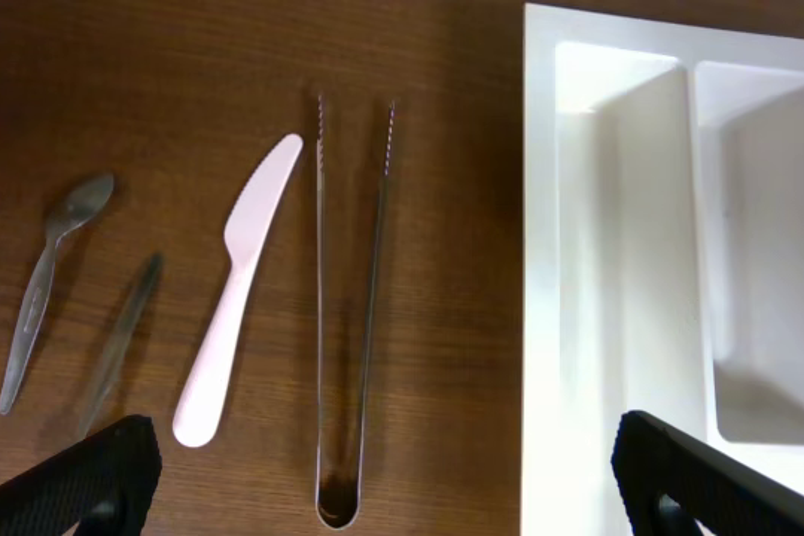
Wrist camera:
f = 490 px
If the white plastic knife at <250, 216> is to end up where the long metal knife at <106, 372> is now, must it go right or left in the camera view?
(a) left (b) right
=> a
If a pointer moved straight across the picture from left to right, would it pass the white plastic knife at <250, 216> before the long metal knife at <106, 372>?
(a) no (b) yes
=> a
